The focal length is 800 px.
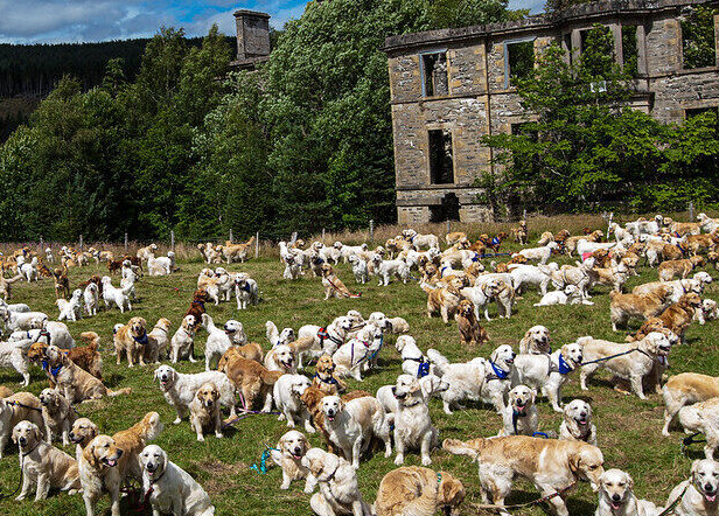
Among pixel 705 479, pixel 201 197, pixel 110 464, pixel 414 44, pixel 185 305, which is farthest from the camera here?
pixel 201 197

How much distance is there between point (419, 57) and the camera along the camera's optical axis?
4200cm

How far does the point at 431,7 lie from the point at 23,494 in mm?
48481

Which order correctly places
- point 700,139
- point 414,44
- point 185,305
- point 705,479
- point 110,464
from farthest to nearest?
point 414,44 > point 700,139 > point 185,305 > point 110,464 > point 705,479

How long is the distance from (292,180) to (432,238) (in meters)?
16.2

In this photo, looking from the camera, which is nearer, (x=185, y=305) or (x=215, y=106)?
(x=185, y=305)

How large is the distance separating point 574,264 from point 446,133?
876 inches

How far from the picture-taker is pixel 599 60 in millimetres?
35101

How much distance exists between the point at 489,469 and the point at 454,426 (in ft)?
9.01

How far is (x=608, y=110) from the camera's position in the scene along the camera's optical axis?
3497cm

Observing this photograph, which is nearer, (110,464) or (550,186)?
(110,464)

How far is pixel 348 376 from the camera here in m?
13.0

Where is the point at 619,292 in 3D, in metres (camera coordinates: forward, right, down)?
(18.11, 6.03, 0.80)

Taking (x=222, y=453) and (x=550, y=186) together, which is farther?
(x=550, y=186)

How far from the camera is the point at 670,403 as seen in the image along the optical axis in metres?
9.77

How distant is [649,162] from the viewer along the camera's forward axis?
34908 millimetres

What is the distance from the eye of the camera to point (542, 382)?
38.0 feet

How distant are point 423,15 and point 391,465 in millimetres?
42463

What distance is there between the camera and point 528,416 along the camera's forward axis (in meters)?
9.22

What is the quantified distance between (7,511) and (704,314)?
12.5 meters

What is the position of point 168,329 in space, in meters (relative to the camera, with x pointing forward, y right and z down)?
(16.65, -3.82, 1.45)

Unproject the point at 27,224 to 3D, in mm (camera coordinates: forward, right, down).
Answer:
(57049, -22421, -2270)

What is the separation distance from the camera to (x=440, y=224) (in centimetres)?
3883
